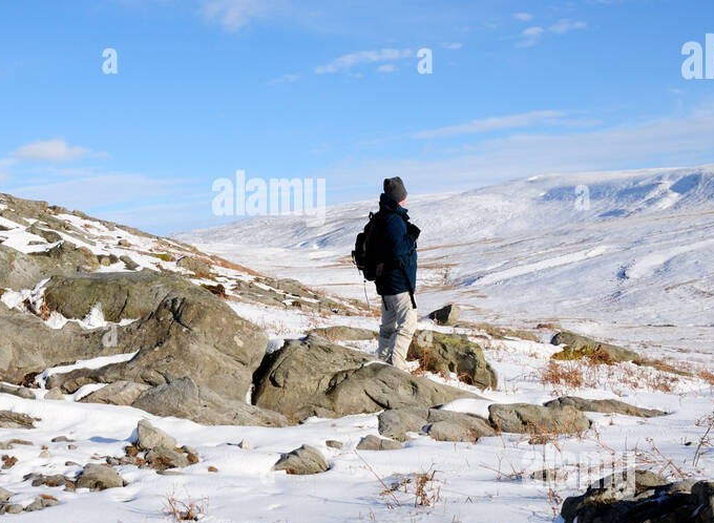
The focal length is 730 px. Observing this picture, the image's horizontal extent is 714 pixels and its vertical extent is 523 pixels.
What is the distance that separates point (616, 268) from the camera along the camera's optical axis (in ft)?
195

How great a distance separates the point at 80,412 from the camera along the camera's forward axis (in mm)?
9813

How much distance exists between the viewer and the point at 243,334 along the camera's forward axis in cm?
1252

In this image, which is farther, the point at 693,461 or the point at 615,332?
the point at 615,332

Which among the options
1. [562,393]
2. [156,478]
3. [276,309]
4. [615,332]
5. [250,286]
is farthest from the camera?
[615,332]

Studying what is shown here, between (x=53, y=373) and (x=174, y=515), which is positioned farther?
(x=53, y=373)

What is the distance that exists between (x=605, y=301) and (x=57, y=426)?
153ft

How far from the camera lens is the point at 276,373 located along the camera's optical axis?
12.0 m

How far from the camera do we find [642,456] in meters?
8.65

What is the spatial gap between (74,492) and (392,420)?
4556 millimetres

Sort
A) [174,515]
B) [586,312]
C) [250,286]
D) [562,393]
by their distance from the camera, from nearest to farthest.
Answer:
1. [174,515]
2. [562,393]
3. [250,286]
4. [586,312]

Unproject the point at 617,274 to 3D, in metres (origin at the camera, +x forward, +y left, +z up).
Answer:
(57.89, -19.35, -0.96)

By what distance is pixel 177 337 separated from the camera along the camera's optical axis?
12203mm

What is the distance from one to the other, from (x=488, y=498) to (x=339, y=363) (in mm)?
5574

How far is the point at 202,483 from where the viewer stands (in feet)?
24.2

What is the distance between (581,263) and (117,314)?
55.9 metres

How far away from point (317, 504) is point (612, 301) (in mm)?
47376

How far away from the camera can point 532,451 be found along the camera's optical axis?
9.04 meters

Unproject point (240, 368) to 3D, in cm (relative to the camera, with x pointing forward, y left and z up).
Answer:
(1213, 196, -179)

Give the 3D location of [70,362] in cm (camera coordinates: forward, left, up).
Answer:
(1212, 493, -175)

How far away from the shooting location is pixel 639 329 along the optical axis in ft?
135

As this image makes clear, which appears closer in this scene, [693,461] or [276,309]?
[693,461]

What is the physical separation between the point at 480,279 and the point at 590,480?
2296 inches
